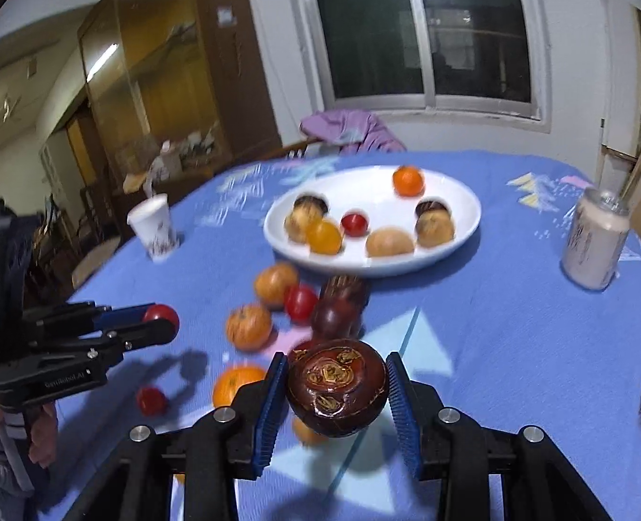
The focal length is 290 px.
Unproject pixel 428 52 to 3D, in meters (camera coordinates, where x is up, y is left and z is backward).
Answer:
(1.009, -0.489, -1.061)

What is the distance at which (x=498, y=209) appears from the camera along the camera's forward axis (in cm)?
34.3

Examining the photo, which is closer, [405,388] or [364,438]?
[405,388]

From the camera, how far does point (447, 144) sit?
1.224 m

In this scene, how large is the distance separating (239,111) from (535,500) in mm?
1481

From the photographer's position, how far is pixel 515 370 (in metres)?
0.165

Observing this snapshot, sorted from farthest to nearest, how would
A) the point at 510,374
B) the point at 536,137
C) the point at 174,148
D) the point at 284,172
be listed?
the point at 174,148, the point at 536,137, the point at 284,172, the point at 510,374

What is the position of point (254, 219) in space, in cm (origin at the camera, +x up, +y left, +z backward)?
(6.6, 10.4, -45.3)

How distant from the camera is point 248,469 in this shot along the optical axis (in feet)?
0.185

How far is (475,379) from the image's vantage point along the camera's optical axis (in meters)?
0.171

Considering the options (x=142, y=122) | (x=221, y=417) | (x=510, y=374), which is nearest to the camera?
(x=221, y=417)

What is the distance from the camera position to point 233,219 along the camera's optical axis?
475 millimetres

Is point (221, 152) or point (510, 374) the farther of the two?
point (221, 152)

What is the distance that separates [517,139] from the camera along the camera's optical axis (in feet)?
3.398

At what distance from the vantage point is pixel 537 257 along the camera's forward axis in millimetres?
255

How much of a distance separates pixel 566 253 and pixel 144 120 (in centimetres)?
191.7

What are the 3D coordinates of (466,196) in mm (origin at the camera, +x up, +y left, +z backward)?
(83, -180, -326)

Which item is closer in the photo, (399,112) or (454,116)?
(454,116)

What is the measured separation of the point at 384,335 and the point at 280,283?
0.099 meters

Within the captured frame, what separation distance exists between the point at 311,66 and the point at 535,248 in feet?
4.821

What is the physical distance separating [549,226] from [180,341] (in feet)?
1.504

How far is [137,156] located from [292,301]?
6.404ft

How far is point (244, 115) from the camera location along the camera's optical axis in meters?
1.256
